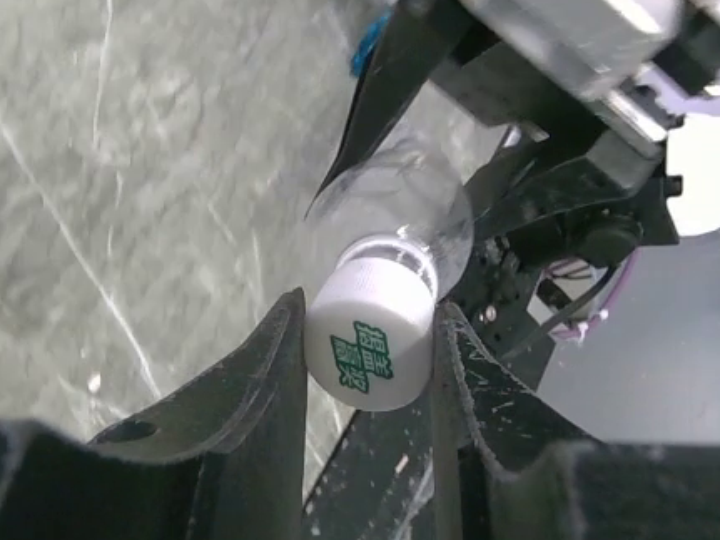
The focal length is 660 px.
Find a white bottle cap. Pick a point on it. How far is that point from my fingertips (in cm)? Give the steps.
Where the fingertips would meet: pixel (379, 312), depth ≈ 14.9 cm
White bottle cap: pixel (368, 346), depth ≈ 13.0 cm
Ahead = object depth - fingertip depth = 13.0 - 14.9 = -1.9 cm
Right of the fingertips ≈ -0.1 cm
Down from the fingertips ≈ 0.4 cm
Straight-line distance = √(ahead² + right² + down²) = √((-1.9)² + (-0.1)² + 0.4²) = 1.9 cm
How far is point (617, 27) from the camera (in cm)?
13.1
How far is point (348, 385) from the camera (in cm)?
13.5
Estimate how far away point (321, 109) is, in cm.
44.0
